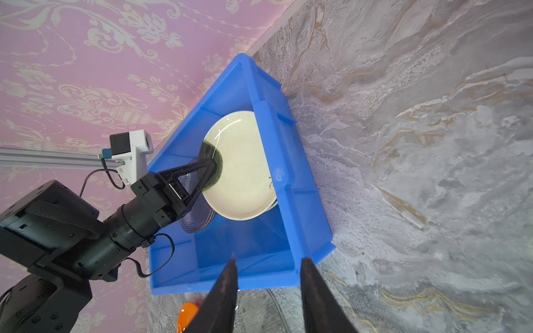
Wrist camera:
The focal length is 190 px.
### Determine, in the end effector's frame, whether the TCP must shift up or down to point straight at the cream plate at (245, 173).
You'd move down.

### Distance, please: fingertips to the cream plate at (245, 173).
Distance is 21.2 centimeters.

